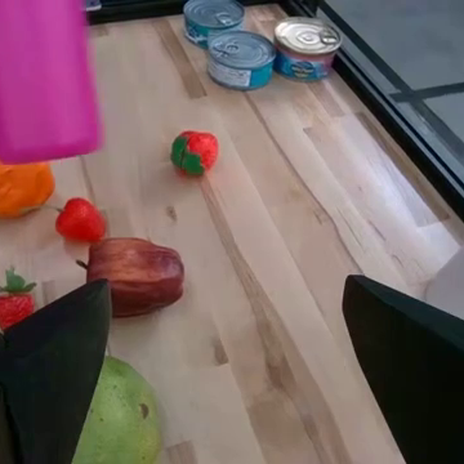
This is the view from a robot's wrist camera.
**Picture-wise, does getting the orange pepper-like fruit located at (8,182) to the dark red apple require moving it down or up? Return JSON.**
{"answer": "down"}

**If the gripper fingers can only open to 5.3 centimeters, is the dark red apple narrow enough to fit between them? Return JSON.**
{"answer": false}

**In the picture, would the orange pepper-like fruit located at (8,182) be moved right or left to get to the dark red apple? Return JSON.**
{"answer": "right"}

